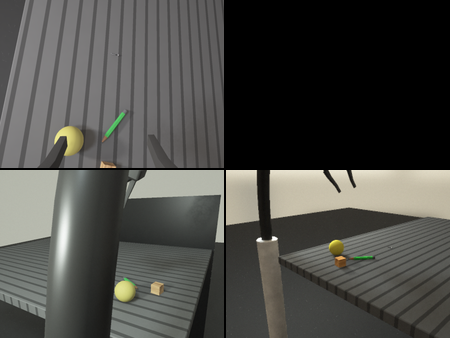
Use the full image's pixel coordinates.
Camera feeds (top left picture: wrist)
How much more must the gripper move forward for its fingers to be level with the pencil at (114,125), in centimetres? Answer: 21.2 cm.
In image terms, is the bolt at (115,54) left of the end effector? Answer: No.
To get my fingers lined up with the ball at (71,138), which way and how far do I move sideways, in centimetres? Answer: Left by 6.9 cm.
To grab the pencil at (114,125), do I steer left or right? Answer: Right.
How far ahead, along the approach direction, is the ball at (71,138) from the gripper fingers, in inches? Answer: 5.6 in.
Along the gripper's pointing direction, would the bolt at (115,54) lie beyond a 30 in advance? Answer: No.
